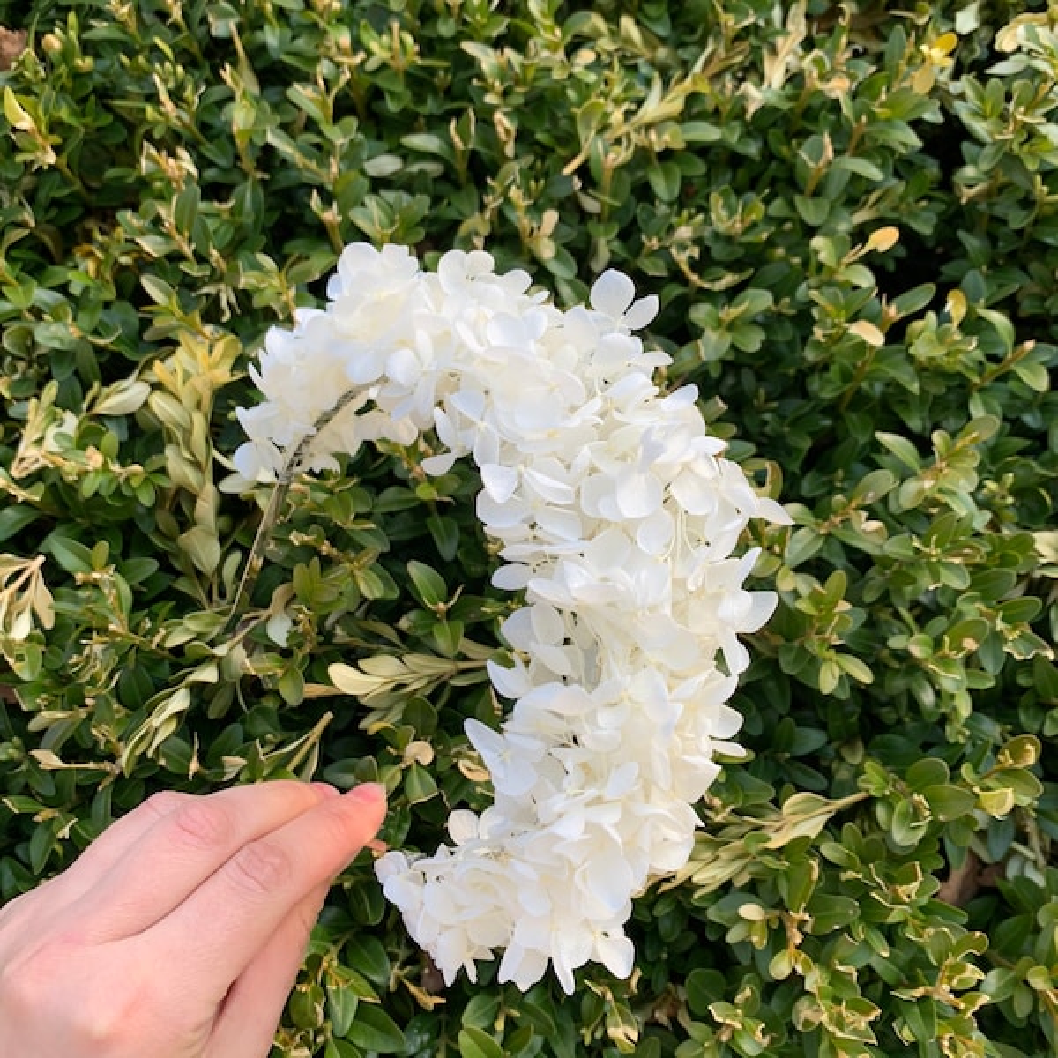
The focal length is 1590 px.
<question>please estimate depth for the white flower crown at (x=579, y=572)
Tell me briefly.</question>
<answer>The distance from the camera to the white flower crown at (x=579, y=572) is 391 mm.</answer>
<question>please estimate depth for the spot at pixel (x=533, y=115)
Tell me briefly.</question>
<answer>The distance from the camera to the spot at pixel (x=533, y=115) is 552 mm.</answer>
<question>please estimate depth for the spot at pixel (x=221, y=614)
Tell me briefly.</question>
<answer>The distance from the camera to the spot at pixel (x=221, y=614) is 496 mm.</answer>
